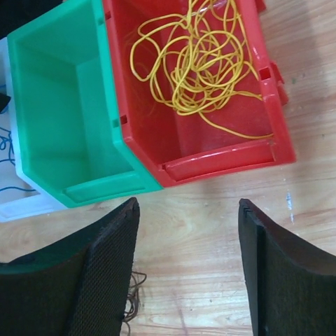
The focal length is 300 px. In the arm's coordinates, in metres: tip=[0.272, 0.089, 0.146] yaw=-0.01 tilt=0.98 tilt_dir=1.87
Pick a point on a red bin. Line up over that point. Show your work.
Red bin: at (216, 158)
Where the gripper would land: (257, 195)
Error right in the image: about -0.022 m
Error up in the image: about 0.031 m
Image right, in the arm's axes = (cos(yaw), sin(yaw)) = (cos(-0.01), sin(-0.01)) = (1.000, -0.010)
Image up, in the arm's axes = (-sin(yaw), cos(yaw)) = (0.010, 1.000)
Move = error right * image right + error up * image up = -0.022 * (1.000, -0.010) + 0.031 * (0.010, 1.000) = (-0.022, 0.031) m
Target = tip + move = (0.272, 0.089) + (-0.022, 0.031) = (0.250, 0.120) m
Distance to move = sqrt((-0.022)^2 + 0.031^2) = 0.038 m
Lined up before the move (within 0.02 m)? 0.038 >= 0.02, so no
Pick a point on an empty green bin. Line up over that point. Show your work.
Empty green bin: at (69, 104)
Where the gripper would land: (257, 195)
Error right in the image: about -0.210 m
Error up in the image: about 0.099 m
Image right, in the arm's axes = (cos(yaw), sin(yaw)) = (cos(-0.01), sin(-0.01)) = (1.000, -0.010)
Image up, in the arm's axes = (-sin(yaw), cos(yaw)) = (0.010, 1.000)
Move = error right * image right + error up * image up = -0.210 * (1.000, -0.010) + 0.099 * (0.010, 1.000) = (-0.209, 0.101) m
Target = tip + move = (0.272, 0.089) + (-0.209, 0.101) = (0.063, 0.190) m
Distance to move = sqrt((-0.209)^2 + 0.101^2) = 0.232 m
Lined up before the move (within 0.02 m)? 0.232 >= 0.02, so no
